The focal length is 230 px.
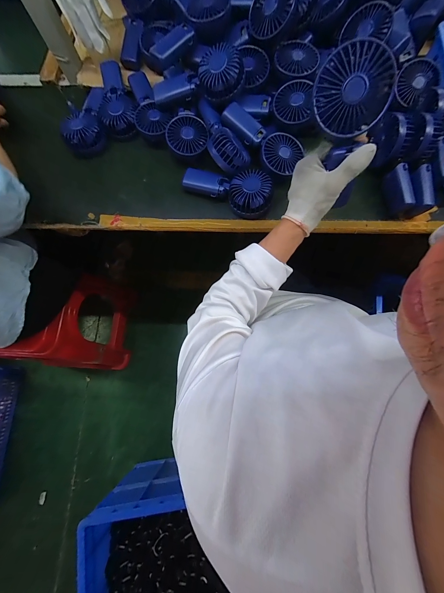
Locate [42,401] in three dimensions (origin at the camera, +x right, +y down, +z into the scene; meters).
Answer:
(-0.813, 0.478, 1.032)

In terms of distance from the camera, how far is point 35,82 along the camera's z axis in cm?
57.6

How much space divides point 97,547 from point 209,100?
120.9cm

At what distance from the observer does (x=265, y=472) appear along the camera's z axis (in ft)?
0.409

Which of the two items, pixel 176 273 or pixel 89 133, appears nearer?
pixel 89 133

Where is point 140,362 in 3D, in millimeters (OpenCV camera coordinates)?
(-377, 308, 1053)

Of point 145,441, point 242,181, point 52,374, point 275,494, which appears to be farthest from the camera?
point 52,374

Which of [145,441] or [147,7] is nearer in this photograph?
[147,7]

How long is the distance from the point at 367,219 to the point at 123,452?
116.9 centimetres

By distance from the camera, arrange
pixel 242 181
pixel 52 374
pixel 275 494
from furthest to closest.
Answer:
pixel 52 374 > pixel 242 181 > pixel 275 494

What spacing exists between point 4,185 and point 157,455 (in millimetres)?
1003

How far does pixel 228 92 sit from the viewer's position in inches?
17.10

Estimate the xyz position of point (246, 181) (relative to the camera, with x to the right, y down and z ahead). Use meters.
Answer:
(0.046, -0.217, 0.433)

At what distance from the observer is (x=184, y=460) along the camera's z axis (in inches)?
6.20

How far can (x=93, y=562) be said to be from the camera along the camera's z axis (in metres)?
0.650

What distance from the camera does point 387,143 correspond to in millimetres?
421

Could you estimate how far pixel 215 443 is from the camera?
0.486 ft

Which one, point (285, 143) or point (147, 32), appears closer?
point (285, 143)

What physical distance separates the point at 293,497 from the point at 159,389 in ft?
3.245

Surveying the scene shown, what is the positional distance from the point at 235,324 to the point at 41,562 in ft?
4.344

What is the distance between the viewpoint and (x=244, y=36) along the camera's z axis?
459 mm

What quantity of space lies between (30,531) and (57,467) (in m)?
0.216

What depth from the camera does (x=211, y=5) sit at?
0.421m
